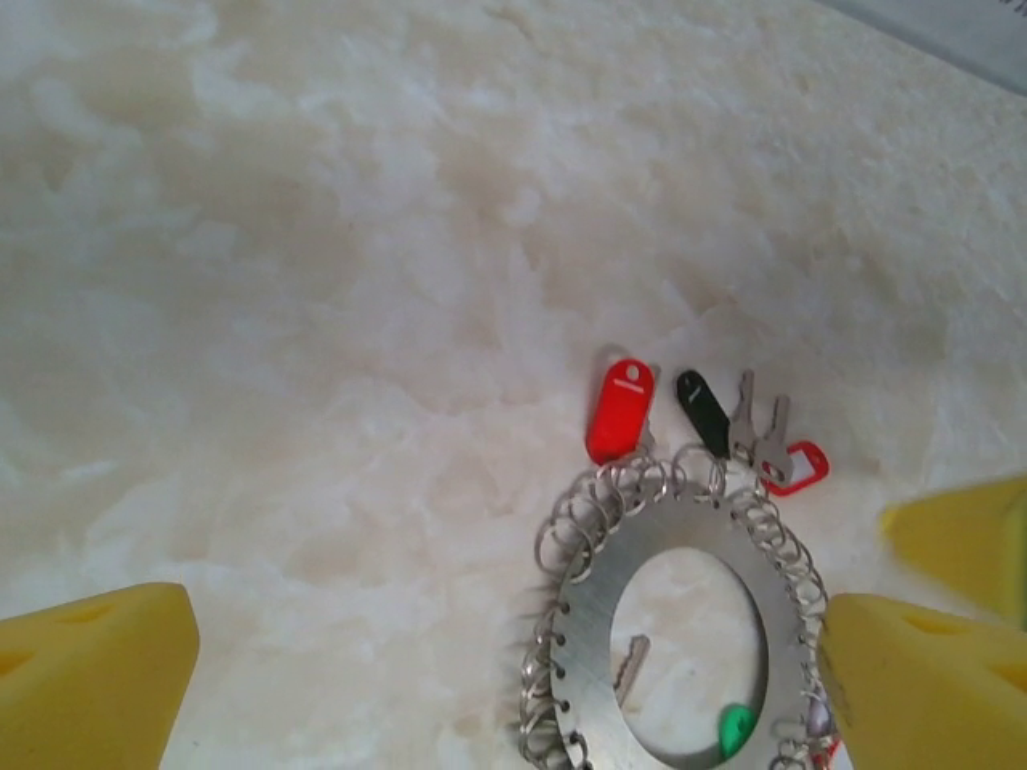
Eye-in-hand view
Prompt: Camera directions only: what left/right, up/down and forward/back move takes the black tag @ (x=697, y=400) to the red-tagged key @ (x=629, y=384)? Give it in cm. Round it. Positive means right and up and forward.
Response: [-4, 1, -2]

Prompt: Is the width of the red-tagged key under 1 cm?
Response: No

